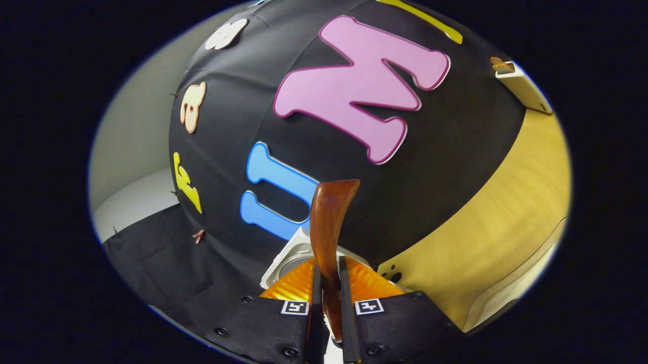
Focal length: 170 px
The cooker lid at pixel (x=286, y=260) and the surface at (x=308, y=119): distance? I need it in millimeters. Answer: Straight line: 354 millimeters.
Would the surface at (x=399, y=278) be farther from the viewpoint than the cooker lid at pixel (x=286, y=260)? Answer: yes
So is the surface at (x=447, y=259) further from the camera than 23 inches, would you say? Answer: no
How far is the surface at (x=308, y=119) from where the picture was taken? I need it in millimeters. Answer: It's roughly 331 millimeters from the lens.
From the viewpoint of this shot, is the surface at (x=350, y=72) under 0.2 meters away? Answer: no
